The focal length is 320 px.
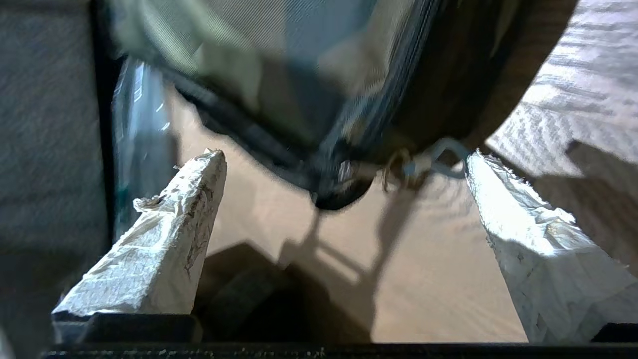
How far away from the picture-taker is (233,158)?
1.753 ft

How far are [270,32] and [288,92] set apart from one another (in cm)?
3.7

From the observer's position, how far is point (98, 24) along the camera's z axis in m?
0.569

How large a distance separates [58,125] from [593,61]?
749mm

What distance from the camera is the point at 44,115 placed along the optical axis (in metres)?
0.550

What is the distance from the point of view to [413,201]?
1.133 ft

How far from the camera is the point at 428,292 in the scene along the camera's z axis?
1.153 ft

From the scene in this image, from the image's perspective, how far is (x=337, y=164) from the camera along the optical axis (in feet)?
0.638

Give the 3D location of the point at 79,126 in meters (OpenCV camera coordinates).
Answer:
(-0.451, -0.102, 0.595)

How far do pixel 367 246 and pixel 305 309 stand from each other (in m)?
0.161

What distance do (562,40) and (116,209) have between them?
2.652 ft

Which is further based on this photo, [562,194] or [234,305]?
[234,305]

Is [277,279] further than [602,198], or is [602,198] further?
[277,279]

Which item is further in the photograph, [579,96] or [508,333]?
[508,333]

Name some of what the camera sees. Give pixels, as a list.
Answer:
- ring (414,167)

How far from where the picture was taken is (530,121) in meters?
0.263

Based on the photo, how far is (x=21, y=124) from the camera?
1.747 ft

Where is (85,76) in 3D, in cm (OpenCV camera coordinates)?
(-42.1, -18.9, 57.3)
